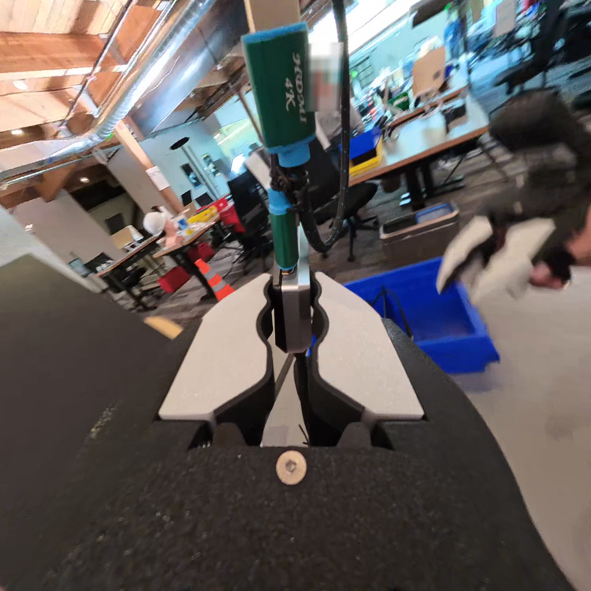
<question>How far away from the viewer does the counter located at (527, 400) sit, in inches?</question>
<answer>13.6 in</answer>
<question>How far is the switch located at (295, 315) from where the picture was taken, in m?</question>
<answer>0.113 m</answer>
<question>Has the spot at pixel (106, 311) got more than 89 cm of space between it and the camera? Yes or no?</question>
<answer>no</answer>
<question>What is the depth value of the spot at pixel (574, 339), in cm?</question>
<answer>37.5 cm</answer>
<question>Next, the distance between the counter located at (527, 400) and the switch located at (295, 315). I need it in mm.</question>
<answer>423 mm</answer>
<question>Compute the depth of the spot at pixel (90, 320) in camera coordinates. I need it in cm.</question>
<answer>39.3 cm</answer>
